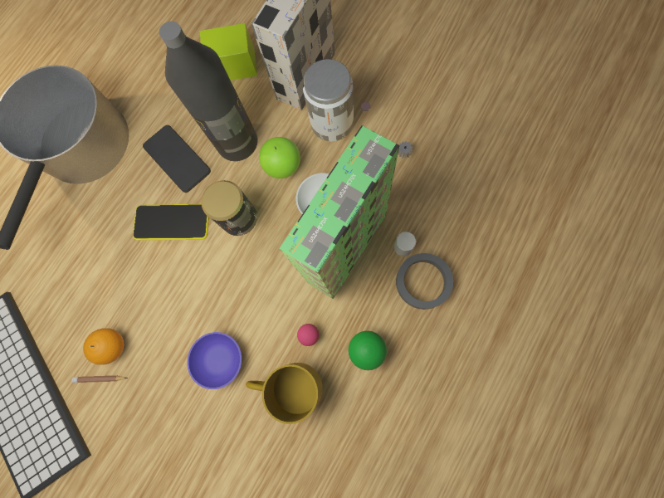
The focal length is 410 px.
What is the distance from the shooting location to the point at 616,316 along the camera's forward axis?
2.385 ft

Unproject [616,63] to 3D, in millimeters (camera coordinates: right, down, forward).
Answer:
(581, -379, 839)

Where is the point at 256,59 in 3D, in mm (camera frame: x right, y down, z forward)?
(-166, -415, 898)

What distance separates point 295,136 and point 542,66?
1.743 ft

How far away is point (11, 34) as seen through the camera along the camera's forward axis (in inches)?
37.67

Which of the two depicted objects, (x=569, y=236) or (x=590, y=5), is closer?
(x=569, y=236)

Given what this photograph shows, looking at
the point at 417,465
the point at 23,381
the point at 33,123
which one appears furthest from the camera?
the point at 33,123

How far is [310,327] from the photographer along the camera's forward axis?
72.4 cm

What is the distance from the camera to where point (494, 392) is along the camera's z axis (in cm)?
71.2

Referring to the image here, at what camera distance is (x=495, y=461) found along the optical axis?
68.7cm

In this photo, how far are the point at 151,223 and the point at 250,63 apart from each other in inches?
15.13

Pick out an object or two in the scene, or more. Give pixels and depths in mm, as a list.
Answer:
- pot [53, 126]: 887 mm
- bottle [207, 94]: 629 mm
- ball [308, 334]: 715 mm

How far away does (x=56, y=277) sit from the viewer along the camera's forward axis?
2.664ft

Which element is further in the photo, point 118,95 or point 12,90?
point 118,95

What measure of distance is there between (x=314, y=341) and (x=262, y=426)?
0.175m

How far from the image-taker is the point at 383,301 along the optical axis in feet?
2.492

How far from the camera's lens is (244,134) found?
0.776 meters

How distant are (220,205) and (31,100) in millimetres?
490
